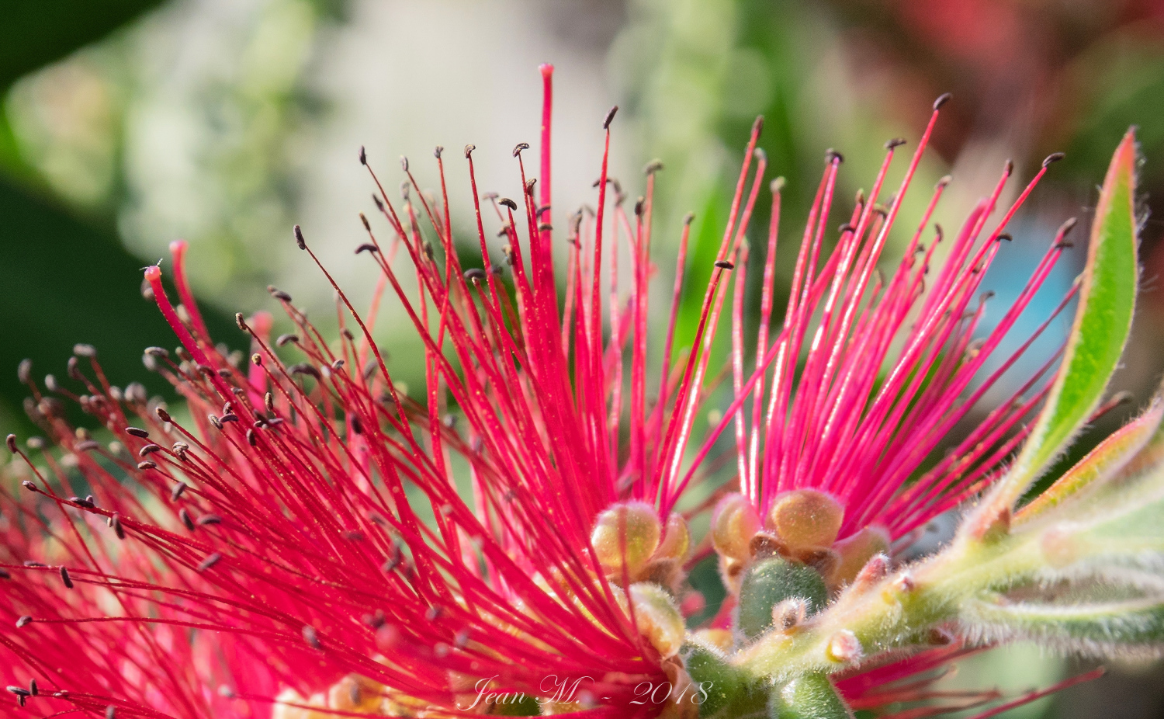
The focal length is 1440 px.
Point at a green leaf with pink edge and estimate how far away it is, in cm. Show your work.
Location: (1089, 325)
Edge pixels: (1013, 504), (1131, 133)
Apparent size = √((1131 - 1013)² + (504 - 133)²) = 389 px
True size ≈ 1.7 cm
Depth = focal length · true size / apparent size = 1440 · 1.7 / 389 = 6.3 cm
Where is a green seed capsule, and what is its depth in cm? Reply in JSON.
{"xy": [775, 592], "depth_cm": 7.9}
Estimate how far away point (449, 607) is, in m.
0.076
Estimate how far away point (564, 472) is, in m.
0.080
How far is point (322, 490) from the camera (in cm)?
7.7
